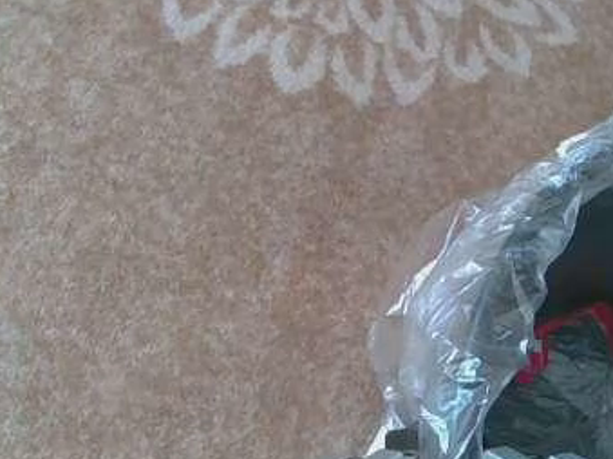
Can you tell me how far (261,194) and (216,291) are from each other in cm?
7.4

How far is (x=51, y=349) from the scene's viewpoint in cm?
43.5

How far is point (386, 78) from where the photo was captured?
21.06 inches

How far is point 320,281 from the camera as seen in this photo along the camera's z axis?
0.470m

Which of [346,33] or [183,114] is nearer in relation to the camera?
[183,114]

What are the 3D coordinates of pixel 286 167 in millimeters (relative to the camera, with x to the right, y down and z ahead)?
(-12, -42, 497)

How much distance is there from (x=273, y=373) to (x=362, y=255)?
0.324 ft

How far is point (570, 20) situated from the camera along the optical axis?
0.579 metres

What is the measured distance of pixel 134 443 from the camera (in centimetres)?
41.9

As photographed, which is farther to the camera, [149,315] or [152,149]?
[152,149]

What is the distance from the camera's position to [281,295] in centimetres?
46.3

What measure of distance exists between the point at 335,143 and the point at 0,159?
0.704 ft

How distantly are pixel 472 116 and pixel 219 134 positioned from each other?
18.7cm

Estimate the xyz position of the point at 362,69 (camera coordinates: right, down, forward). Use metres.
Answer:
(0.043, -0.118, 0.535)

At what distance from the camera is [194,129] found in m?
0.500

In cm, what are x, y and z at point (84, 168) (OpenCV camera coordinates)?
(-14.1, -3.8, 48.0)

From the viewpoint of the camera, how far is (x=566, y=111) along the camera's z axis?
0.544 meters

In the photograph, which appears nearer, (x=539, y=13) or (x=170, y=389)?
(x=170, y=389)

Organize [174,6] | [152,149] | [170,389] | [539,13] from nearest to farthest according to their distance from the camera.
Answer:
[170,389] < [152,149] < [174,6] < [539,13]

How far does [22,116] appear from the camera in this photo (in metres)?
0.489

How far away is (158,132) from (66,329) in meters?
0.143

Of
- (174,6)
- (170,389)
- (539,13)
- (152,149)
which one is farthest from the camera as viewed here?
(539,13)

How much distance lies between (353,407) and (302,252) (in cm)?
10.7
